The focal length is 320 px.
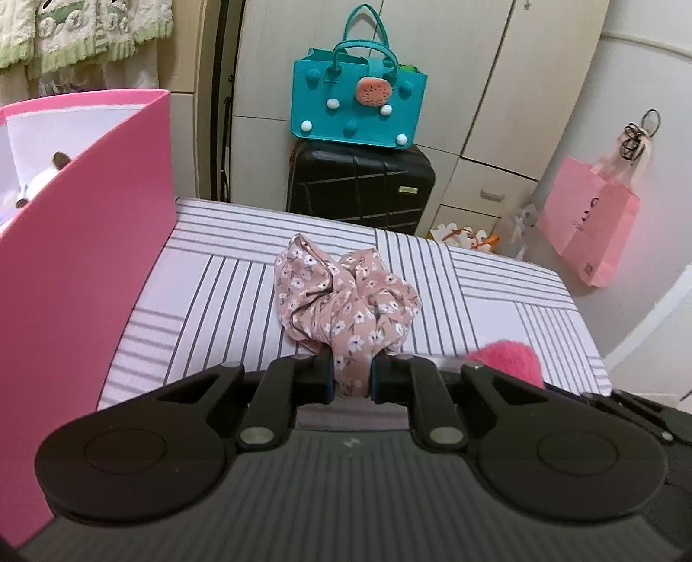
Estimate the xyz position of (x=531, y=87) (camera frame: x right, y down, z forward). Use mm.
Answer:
(550, -539, 745)

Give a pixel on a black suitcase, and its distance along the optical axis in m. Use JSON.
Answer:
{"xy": [361, 190], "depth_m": 0.738}

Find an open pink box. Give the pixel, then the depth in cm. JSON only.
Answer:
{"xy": [82, 242], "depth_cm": 10.5}

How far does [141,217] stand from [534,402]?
0.210 metres

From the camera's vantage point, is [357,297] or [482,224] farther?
[482,224]

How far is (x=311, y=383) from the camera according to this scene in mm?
92

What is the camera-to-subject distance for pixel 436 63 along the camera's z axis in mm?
719

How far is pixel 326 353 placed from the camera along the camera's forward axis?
113mm

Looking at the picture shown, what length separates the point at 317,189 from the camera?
731mm

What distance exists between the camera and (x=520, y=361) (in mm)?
159

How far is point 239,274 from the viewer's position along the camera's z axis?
211 mm

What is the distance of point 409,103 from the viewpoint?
65.0 cm

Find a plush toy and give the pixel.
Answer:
[39, 186]

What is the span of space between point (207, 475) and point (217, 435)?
0.012 meters

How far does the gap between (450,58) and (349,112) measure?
0.353 m

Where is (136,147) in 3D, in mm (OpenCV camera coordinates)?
(-116, -65, 140)

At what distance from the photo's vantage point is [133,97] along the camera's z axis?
15.7 centimetres

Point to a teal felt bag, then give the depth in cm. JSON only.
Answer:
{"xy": [359, 103], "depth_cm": 64.6}

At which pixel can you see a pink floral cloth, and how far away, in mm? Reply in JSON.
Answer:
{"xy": [346, 302], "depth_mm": 131}

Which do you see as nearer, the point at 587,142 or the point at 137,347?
the point at 137,347

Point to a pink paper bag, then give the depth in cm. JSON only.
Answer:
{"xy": [588, 220], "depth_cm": 65.9}

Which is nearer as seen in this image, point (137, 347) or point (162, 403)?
point (162, 403)

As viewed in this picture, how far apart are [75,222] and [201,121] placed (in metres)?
1.034
